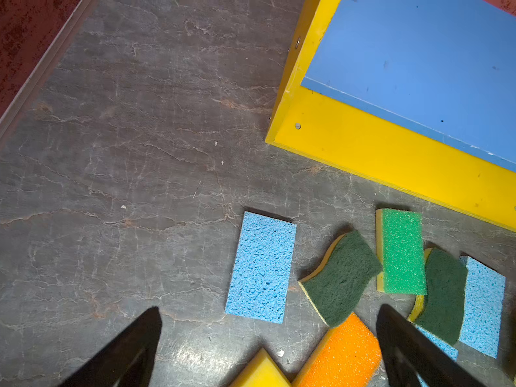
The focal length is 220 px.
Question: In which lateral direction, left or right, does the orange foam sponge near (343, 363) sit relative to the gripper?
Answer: right

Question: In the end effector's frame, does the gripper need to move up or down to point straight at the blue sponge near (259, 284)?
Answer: down

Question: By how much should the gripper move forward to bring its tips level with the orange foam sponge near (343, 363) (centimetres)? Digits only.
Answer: 9.6

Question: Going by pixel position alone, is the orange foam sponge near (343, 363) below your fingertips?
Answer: yes

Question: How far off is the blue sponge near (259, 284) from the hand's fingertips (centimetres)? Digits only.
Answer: 19.9

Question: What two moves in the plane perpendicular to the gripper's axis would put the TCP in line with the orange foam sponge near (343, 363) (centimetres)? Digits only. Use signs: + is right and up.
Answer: [9.7, -21.7]

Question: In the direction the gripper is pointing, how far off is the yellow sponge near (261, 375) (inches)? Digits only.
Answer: 3.0

